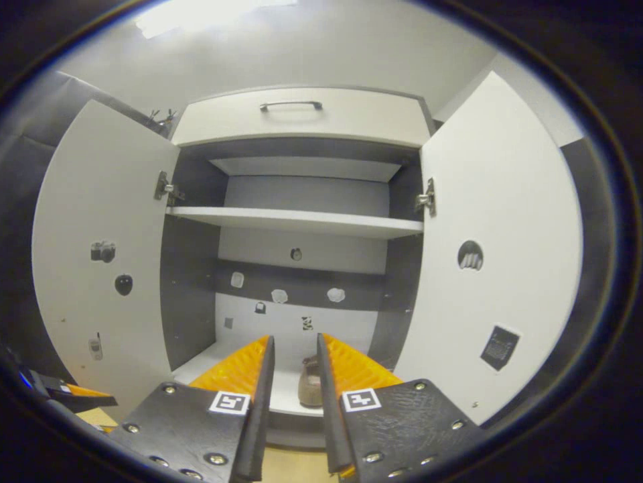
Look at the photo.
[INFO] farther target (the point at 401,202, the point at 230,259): The point at 230,259.
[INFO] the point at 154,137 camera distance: 9.7 inches.
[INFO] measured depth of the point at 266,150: 14.5 inches.
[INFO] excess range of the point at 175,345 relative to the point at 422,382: 12.0 inches.
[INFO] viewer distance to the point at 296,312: 23.4 inches.
